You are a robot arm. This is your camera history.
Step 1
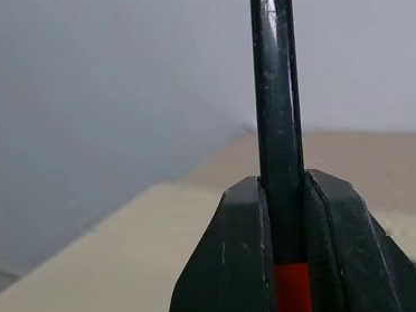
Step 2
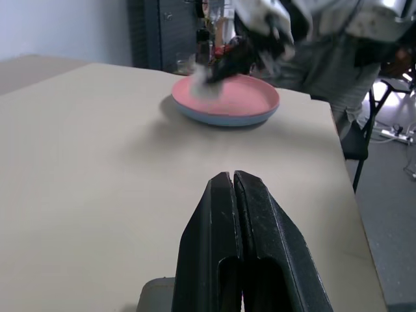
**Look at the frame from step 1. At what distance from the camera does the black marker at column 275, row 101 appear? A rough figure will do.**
95 mm

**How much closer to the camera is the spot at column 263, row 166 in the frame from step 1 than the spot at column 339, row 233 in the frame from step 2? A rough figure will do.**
144 mm

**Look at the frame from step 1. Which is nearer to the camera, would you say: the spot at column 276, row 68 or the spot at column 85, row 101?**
the spot at column 276, row 68

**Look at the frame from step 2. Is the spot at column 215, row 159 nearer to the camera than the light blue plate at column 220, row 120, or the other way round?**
the spot at column 215, row 159

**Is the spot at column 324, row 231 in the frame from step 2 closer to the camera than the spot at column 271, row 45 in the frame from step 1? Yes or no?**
no

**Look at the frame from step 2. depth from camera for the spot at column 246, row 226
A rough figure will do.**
65 mm

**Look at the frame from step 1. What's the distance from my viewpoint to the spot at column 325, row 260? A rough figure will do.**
67 mm

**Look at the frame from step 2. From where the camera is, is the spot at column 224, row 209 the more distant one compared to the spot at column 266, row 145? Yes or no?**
no

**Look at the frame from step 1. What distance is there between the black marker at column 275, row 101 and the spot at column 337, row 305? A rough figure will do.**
47 mm

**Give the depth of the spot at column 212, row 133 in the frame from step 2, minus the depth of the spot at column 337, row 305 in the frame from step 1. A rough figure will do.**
314 mm

